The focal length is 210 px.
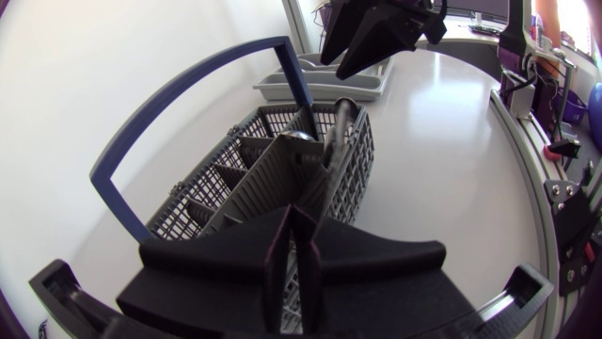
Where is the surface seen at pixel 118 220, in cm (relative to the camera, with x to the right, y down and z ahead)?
(-43.0, 16.6, 37.7)

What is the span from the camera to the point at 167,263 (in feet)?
0.120

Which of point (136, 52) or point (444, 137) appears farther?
point (136, 52)

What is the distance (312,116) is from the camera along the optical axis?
0.251 metres

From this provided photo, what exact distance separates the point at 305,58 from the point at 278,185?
65.2 cm

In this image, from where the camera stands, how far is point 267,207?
0.682 feet

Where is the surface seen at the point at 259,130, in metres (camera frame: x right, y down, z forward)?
(-0.046, -0.032, 0.291)

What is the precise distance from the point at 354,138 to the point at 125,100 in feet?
2.108

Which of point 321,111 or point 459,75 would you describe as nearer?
point 321,111

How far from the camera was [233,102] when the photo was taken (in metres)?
0.709

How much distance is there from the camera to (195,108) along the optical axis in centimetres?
72.2

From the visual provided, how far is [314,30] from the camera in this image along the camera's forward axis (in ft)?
4.432

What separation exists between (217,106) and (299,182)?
23.30 inches

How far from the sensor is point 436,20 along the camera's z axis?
0.112m

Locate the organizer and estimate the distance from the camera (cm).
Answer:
(320, 87), 47.8 cm

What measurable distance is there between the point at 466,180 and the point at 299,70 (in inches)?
10.55

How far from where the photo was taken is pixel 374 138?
1.152ft

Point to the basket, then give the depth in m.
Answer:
(216, 179), 0.238 m

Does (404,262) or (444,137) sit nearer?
(404,262)
